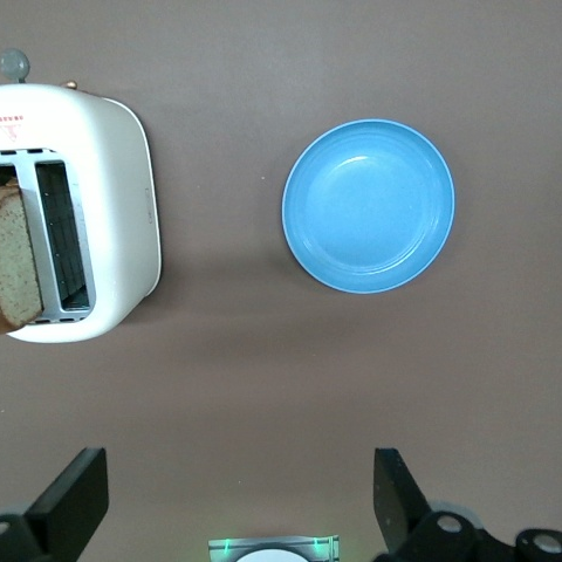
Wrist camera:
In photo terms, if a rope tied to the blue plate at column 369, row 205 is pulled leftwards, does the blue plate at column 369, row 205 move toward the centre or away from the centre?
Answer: Toward the centre.
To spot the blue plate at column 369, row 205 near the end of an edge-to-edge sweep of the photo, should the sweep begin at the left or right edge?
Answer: Left.
